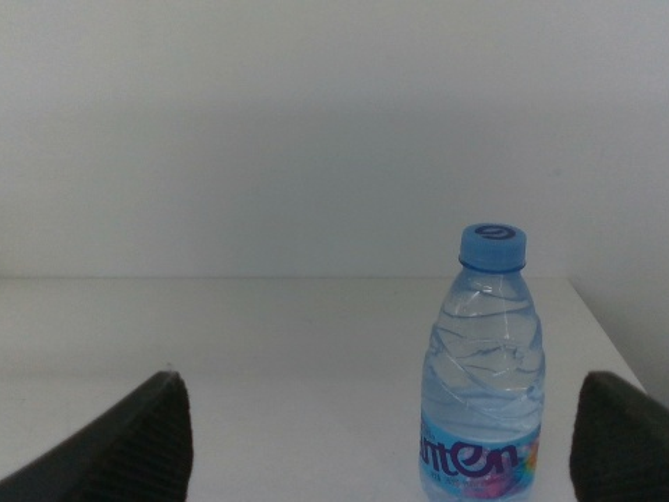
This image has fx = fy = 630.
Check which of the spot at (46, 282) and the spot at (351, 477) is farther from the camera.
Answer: the spot at (46, 282)
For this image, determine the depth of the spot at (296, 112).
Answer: 58.5 cm
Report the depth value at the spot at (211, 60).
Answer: 57.0 cm
